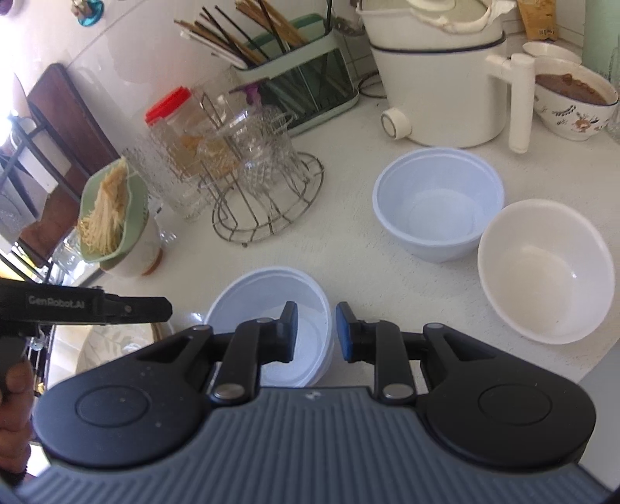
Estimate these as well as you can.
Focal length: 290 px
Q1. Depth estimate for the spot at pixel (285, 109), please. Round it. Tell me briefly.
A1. Roughly 43 cm from the viewpoint.

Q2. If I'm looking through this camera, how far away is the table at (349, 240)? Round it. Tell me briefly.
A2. Maybe 29 cm.

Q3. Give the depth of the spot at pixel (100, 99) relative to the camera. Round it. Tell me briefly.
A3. Approximately 38 cm.

